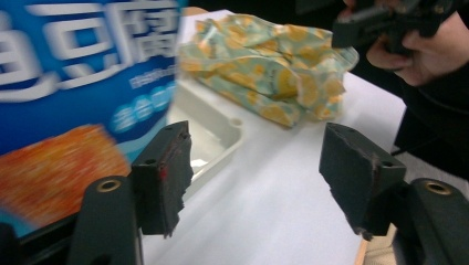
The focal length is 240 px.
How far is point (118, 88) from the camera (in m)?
0.134
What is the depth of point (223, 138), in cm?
27.9
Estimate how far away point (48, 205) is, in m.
0.124
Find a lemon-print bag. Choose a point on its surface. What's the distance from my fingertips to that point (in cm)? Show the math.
Where the fingertips would meet: at (256, 146), depth ~ 11.2 cm
Lemon-print bag: at (271, 64), depth ~ 31.6 cm
Forward = object depth - fingertip depth = 31.6 - 11.2 = 20.4 cm
Right of the fingertips ~ 4.0 cm
Down from the fingertips ~ -9.6 cm
Distance = sqrt(forward**2 + right**2 + down**2) = sqrt(20.4**2 + 4.0**2 + (-9.6)**2) = 22.9 cm
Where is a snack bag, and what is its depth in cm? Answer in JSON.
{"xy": [89, 50], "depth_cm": 11.5}
